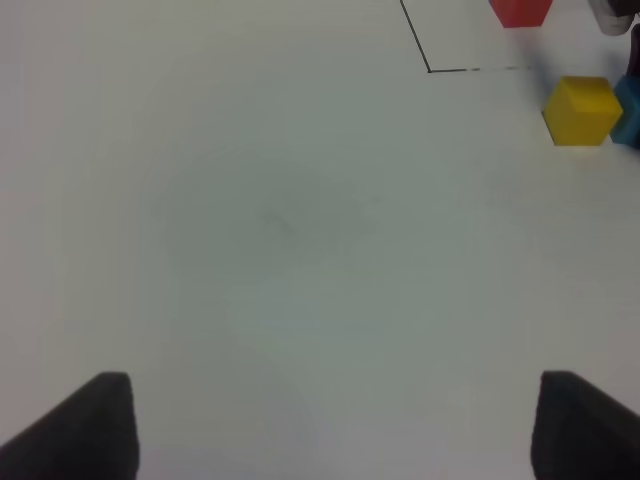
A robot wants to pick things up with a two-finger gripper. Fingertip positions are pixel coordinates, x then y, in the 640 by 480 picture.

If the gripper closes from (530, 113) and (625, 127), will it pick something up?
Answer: No

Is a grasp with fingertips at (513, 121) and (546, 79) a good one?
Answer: No

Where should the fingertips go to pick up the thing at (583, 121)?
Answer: [[528, 98], [608, 153]]

